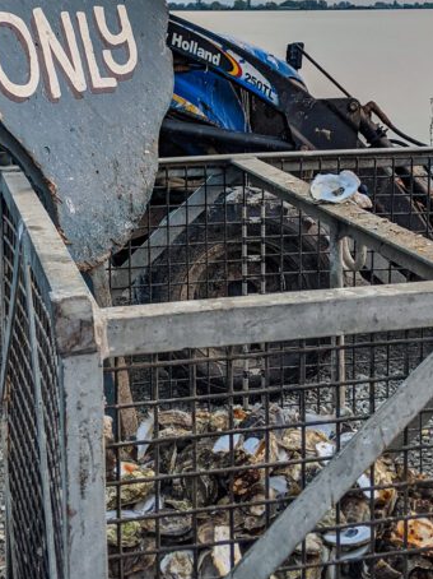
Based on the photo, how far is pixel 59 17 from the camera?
247 centimetres

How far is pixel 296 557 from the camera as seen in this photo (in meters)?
2.14

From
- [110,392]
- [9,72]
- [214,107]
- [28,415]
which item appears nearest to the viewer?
[28,415]

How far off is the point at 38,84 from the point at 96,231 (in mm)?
404

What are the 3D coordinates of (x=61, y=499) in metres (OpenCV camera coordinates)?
(-0.22, 0.29, 1.43)

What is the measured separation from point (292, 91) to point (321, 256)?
1.90m

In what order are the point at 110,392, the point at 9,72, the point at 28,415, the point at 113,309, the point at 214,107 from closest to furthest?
1. the point at 113,309
2. the point at 28,415
3. the point at 9,72
4. the point at 110,392
5. the point at 214,107

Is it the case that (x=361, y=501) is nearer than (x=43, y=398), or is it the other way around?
(x=43, y=398)

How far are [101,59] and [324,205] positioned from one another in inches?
29.6

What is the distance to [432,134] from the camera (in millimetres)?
14994

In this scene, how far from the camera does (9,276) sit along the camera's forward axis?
245cm

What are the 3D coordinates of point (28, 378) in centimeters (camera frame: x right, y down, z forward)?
(-36, 17, 191)

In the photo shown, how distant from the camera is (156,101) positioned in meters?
2.77

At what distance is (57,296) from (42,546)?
698 mm

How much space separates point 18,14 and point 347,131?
12.3ft

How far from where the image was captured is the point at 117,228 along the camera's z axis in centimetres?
261

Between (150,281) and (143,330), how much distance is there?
2.19 metres

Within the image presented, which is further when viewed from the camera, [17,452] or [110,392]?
[110,392]

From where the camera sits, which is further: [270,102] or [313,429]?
[270,102]

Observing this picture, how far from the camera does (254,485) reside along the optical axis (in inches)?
86.7

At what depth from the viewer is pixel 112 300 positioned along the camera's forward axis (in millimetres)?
3253

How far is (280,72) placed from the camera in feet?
19.1

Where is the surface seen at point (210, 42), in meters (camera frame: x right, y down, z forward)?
(-0.03, -1.47, 5.66)
